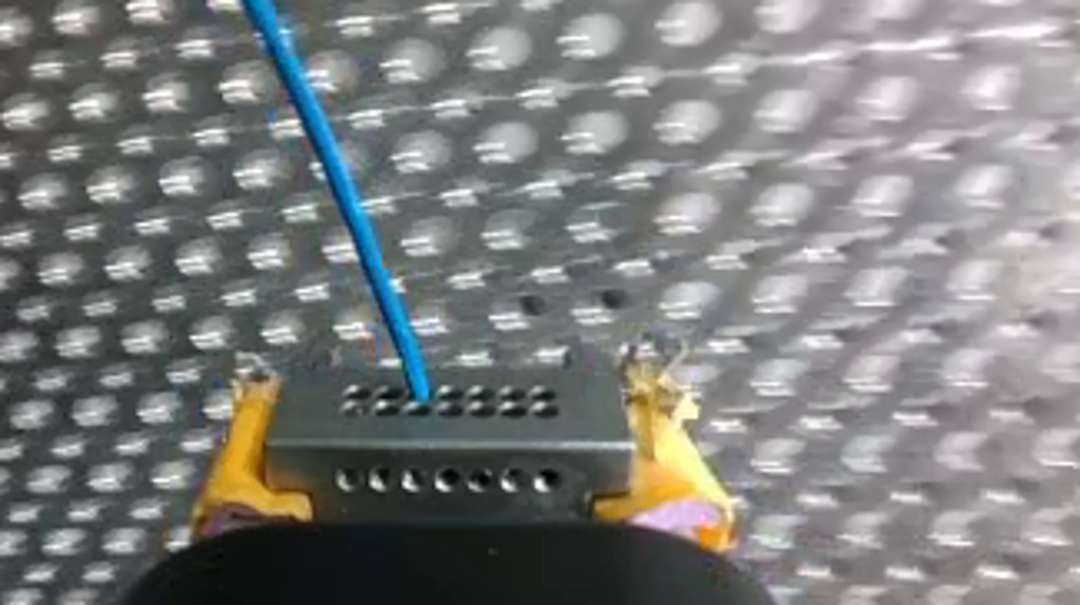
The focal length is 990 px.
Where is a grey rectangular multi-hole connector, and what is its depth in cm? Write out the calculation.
Position in the image: (500, 453)
Edges: (267, 447), (632, 442)
Size in pixels = sqrt((632 - 267)^2 + (447 - 442)^2) = 365 px
Actual size ≈ 4.4 cm
Depth = focal length * actual size / size in pixels = 990 * 4.4 / 365 = 11.9 cm
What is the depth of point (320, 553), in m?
0.08
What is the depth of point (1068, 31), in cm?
19.7
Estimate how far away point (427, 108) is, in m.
0.23
